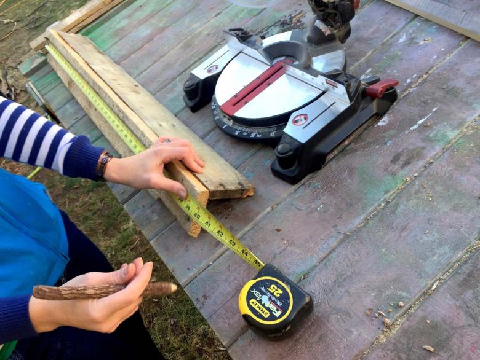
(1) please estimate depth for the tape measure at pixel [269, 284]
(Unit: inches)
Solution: Roughly 58.0 inches from the viewpoint.
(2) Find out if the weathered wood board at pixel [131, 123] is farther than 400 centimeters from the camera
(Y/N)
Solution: N
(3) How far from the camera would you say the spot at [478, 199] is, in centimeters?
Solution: The depth is 148.4 centimeters.
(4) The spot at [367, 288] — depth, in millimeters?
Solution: The camera is 1455 millimeters from the spot at [367, 288].
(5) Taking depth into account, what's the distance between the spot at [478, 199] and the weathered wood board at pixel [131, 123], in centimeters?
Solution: It comes to 95.8 centimeters.
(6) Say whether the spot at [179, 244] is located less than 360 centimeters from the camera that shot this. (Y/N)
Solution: Y
